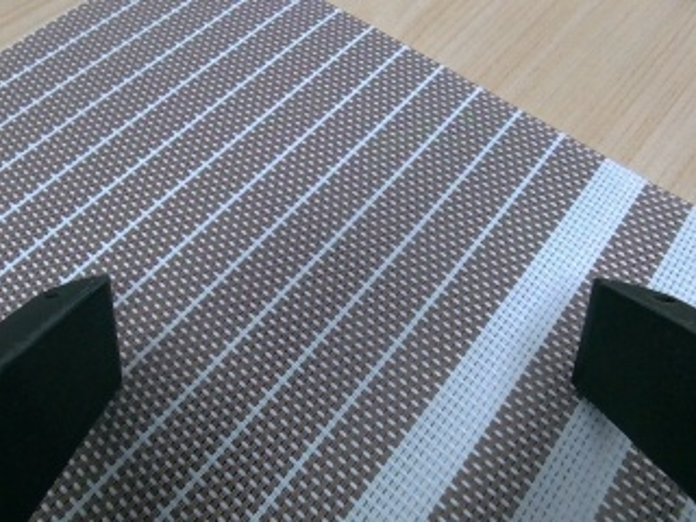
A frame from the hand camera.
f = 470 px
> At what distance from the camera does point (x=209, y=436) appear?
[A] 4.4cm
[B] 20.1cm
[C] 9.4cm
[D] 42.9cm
C
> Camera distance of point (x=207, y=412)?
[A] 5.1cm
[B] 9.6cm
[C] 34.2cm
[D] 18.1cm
B
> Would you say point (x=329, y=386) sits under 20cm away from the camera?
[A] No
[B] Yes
B
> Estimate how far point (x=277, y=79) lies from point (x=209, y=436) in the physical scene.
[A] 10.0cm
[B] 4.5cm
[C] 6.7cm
A
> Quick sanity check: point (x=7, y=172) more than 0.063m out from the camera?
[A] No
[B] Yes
B
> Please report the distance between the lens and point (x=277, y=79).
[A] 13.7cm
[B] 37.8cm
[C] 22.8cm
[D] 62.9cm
A
